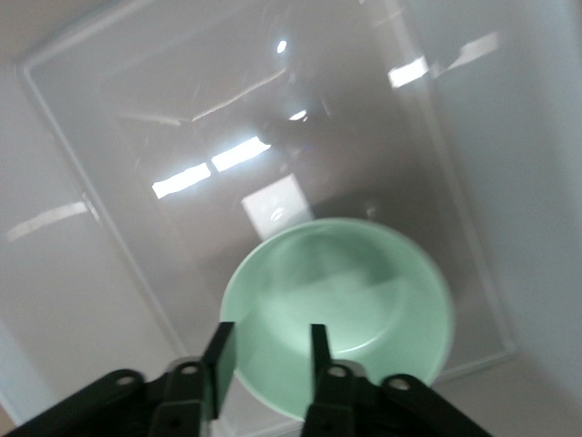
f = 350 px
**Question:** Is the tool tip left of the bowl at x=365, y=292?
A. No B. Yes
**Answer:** B. Yes

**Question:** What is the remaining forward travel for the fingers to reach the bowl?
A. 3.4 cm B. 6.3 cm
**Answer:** B. 6.3 cm

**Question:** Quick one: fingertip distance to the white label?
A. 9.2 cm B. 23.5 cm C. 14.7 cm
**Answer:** A. 9.2 cm

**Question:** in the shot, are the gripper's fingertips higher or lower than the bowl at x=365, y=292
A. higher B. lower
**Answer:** B. lower

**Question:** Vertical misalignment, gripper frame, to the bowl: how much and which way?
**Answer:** up 1.2 cm

